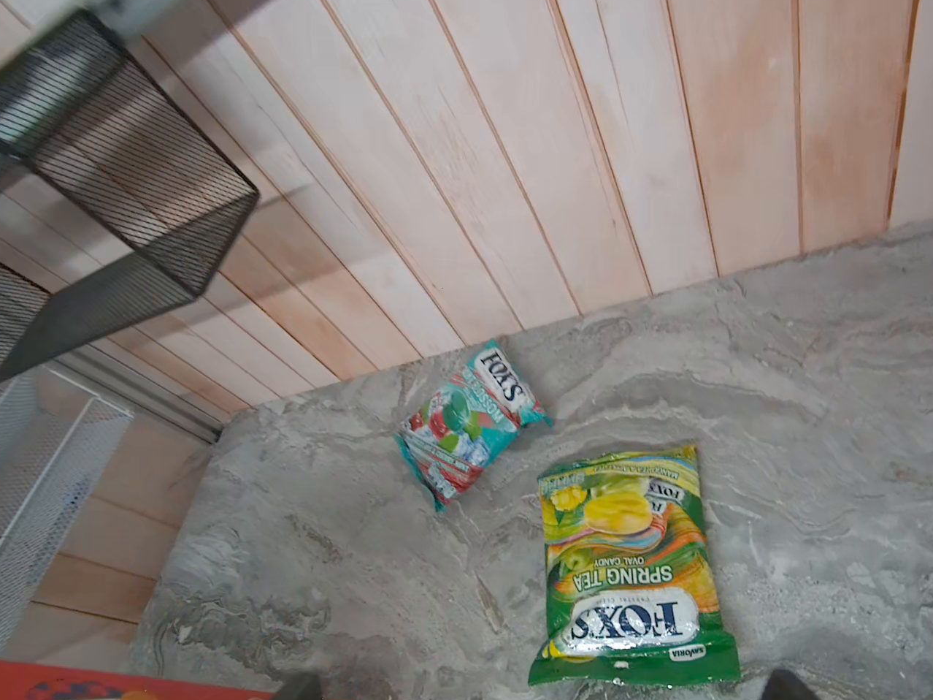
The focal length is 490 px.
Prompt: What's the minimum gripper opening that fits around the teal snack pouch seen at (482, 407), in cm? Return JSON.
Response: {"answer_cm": 14.0}

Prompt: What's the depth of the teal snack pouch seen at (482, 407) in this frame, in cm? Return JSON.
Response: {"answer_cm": 47.5}

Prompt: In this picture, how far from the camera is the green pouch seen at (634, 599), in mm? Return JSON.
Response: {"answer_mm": 333}

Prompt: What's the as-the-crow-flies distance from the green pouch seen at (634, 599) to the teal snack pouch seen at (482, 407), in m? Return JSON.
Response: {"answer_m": 0.224}

